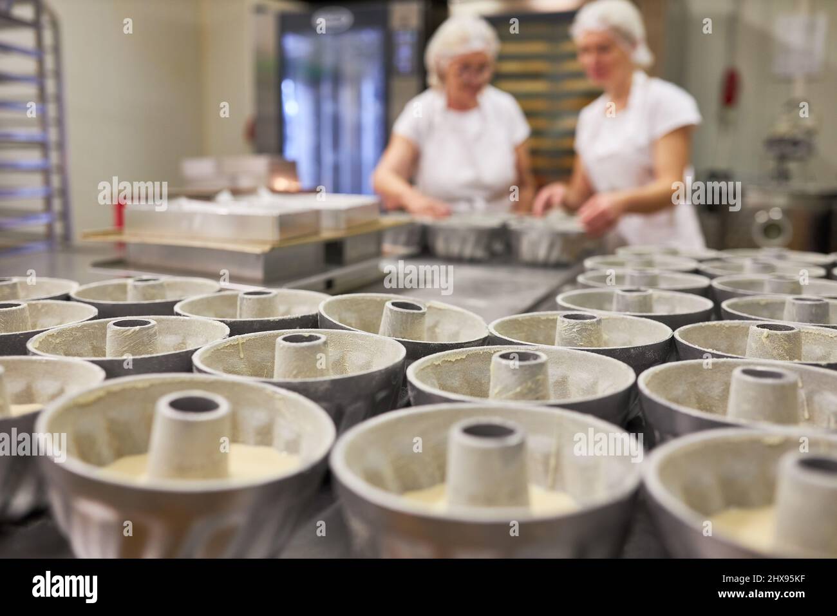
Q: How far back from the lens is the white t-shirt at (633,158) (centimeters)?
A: 322.3
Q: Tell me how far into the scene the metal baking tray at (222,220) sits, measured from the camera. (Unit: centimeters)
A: 220.4
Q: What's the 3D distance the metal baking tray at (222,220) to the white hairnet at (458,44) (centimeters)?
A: 132.4
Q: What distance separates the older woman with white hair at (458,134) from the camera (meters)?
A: 3.501
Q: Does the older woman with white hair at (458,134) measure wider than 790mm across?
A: No
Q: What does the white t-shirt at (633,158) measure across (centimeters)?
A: 49.7
